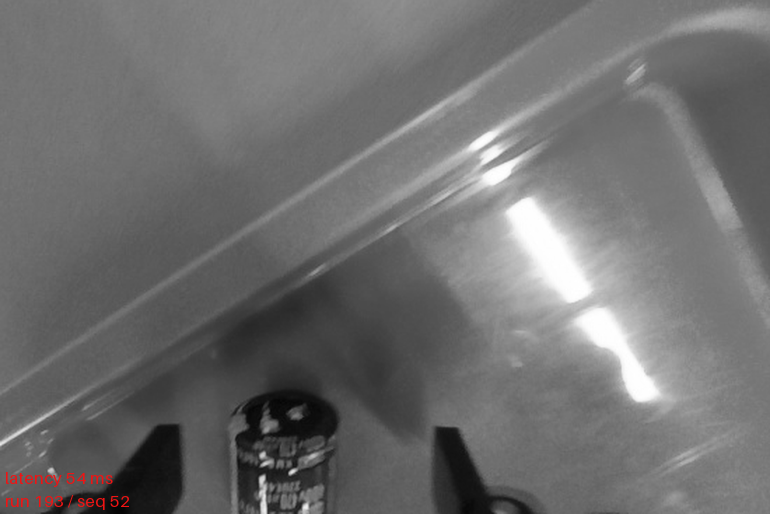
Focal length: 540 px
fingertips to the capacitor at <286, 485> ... 3.2 centimeters.
